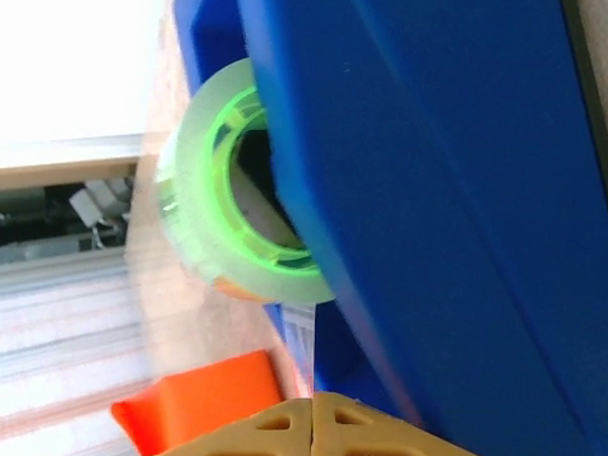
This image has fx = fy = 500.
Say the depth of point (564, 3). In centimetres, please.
Point (564, 3) sits about 10.1 centimetres away.
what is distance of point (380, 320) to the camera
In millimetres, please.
It's about 77 millimetres away.
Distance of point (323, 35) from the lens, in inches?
Maybe 3.0 inches.
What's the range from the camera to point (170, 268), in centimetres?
That's 54.6 centimetres.
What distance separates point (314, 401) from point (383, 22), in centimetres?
Around 6.4 centimetres, point to point.
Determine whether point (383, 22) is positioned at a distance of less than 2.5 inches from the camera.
No.
